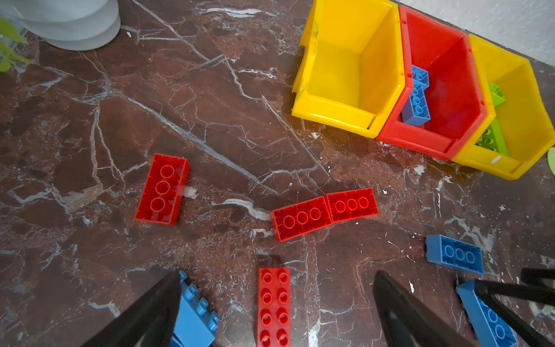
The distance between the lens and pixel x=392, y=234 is 26 centimetres.
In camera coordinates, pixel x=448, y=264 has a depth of 24 centimetres.
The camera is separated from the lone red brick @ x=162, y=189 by 20 centimetres.
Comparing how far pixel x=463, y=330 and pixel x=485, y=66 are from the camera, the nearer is pixel x=463, y=330.
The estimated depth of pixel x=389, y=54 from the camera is 26 centimetres.
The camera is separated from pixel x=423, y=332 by 6 centimetres.
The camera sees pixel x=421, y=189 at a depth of 29 centimetres.
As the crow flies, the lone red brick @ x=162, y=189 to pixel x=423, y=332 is 21 centimetres.
